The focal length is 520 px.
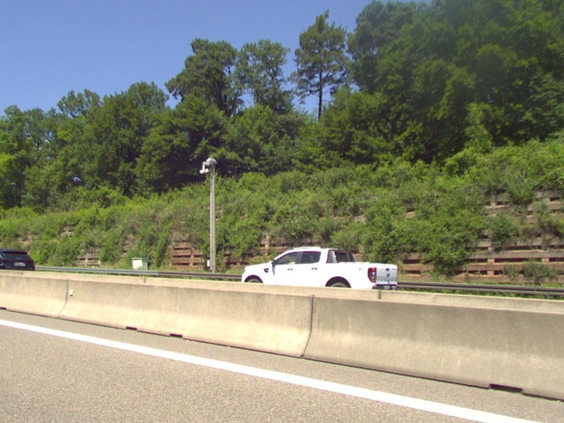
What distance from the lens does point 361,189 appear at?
33759 mm

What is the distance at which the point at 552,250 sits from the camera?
26325 millimetres

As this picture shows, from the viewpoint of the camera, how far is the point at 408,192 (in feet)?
103

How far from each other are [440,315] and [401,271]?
868cm

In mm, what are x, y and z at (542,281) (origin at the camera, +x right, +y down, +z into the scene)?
(12283, 3258, 26230)

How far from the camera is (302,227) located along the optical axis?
34.5 meters

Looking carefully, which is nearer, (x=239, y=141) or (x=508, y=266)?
(x=508, y=266)

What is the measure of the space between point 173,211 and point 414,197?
20253 mm

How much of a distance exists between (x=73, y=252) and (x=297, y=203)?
2576 centimetres

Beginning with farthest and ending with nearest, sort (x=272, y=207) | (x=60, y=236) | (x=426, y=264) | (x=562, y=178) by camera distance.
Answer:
(x=60, y=236) → (x=272, y=207) → (x=562, y=178) → (x=426, y=264)

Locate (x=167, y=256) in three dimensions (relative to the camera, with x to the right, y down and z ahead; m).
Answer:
(-9.42, 3.53, 41.80)

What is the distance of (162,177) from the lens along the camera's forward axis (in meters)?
72.6

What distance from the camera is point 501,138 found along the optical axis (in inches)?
1810

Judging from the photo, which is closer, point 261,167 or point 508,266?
point 508,266

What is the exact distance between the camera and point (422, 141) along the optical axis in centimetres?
4943

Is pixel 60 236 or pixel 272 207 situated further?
pixel 60 236

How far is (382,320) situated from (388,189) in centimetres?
2690

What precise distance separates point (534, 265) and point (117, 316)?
22840 mm

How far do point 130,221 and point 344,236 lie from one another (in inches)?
853

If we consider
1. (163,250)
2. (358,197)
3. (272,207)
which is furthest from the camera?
(163,250)

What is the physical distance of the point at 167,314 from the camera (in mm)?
8516

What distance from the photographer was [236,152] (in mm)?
64765

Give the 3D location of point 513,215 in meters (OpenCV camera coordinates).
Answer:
(11.50, 0.23, 27.78)
